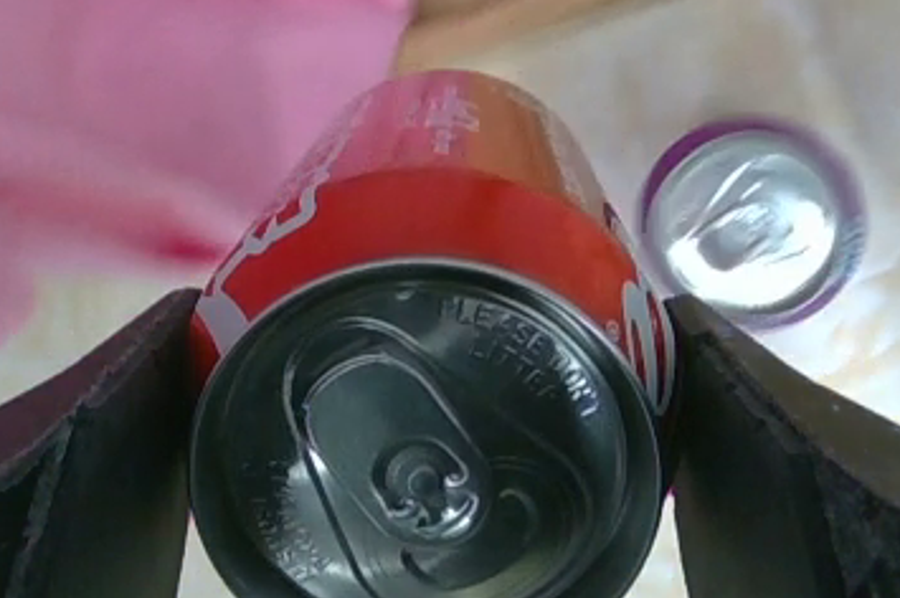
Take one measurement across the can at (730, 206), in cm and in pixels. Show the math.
True size ≈ 6.3 cm
Opposite edges: (655, 169), (854, 268)
Apparent size = √((854 - 655)² + (268 - 169)²) = 222 px
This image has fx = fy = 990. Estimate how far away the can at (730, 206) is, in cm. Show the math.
Distance from the camera = focal length × true size / apparent size = 990 × 6.3 / 222 = 28.1 cm
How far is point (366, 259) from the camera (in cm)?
11.0
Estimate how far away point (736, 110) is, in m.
0.393
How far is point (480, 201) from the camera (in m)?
0.116
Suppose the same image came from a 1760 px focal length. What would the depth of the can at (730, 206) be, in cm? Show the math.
Distance from the camera = focal length × true size / apparent size = 1760 × 6.3 / 222 = 49.9 cm
